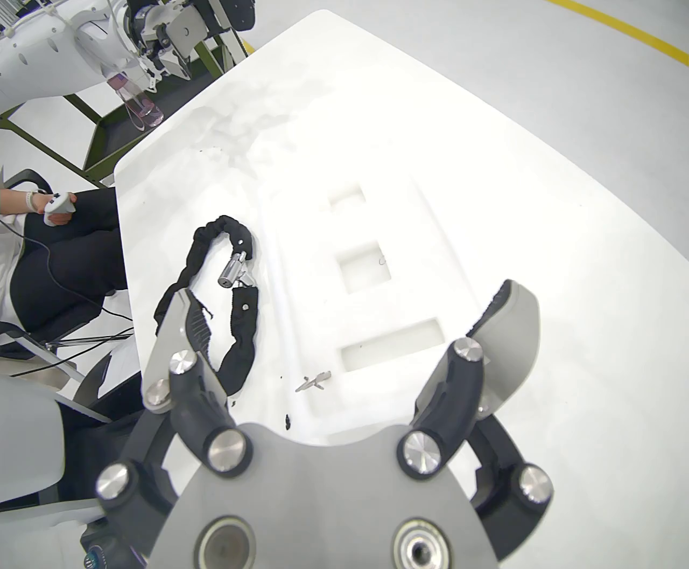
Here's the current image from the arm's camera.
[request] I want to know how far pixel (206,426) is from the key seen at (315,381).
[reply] 229 mm
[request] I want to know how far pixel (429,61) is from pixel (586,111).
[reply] 722 mm
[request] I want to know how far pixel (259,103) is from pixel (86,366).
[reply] 1052 mm
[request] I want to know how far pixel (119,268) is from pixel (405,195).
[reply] 718 mm
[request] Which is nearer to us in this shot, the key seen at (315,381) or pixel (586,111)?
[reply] the key seen at (315,381)
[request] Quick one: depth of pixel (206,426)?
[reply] 66 mm
